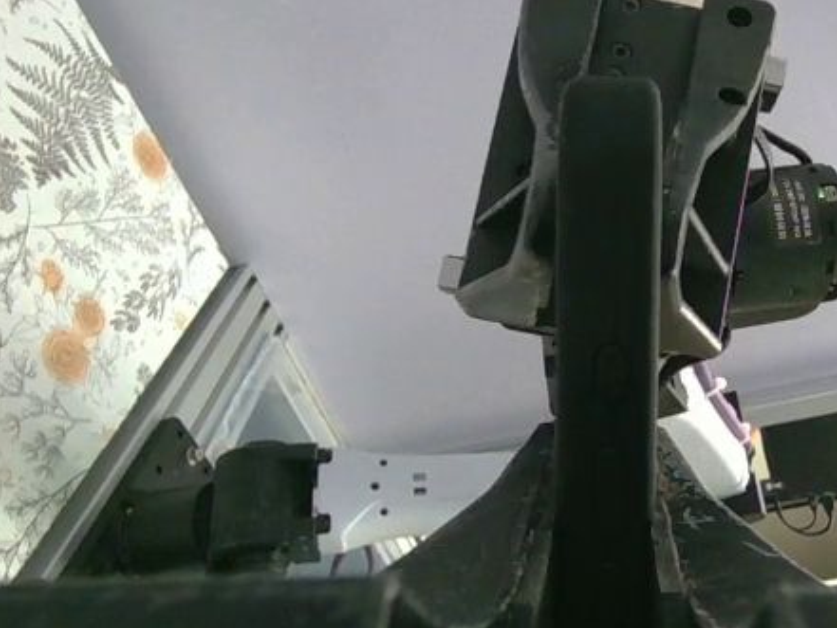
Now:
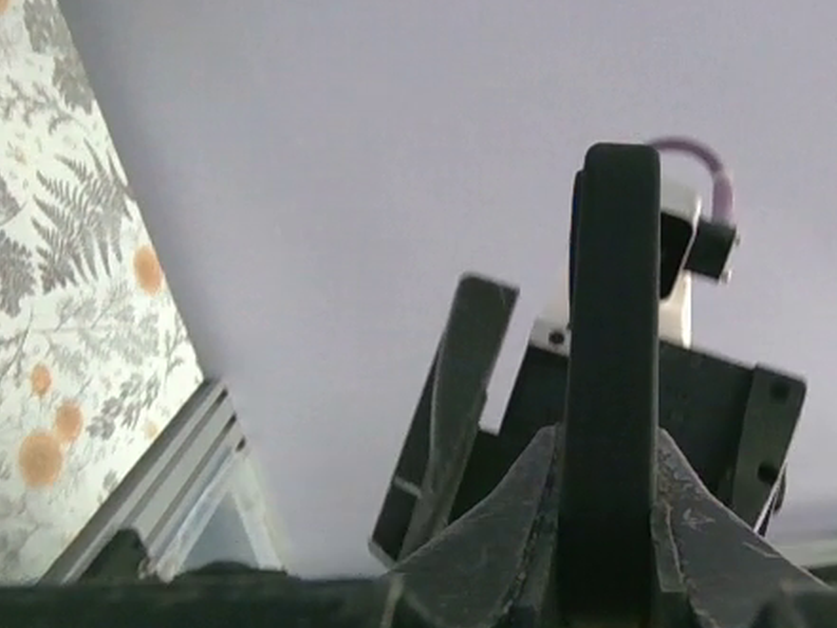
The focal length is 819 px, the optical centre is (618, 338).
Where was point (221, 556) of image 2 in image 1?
[272, 437]
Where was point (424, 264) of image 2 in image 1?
[434, 122]
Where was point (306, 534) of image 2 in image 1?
[358, 411]
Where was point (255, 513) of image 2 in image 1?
[302, 395]
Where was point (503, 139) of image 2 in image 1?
out of view
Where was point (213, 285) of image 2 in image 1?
[222, 167]
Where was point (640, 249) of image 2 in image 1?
moved
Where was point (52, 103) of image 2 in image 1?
out of view
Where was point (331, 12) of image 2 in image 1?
out of view
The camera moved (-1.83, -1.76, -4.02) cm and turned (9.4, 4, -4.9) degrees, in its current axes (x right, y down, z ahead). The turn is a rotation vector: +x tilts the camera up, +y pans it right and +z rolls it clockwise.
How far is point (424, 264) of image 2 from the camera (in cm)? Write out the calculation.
In image 1: (434, 122)
Lens distortion: small
Without the rotation = (434, 122) rotated by (-9.4, -4, 4.9) degrees = (393, 241)
Parallax in x = 393 - 424 = -31 px
Pixels from centre = 393 - 618 = -225 px
Depth = (focal length * move right - pixels from centre * move ahead) / parallax = (819 * (-1.83) - (-225) * (-4.02)) / (-31) = (-1498.77 - 904.5) / (-31) = -2403.27 / (-31) = 77.5 cm
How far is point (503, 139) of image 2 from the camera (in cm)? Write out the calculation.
In image 1: out of view, so can't triangulate
Estimated depth ≈ 73.1 cm
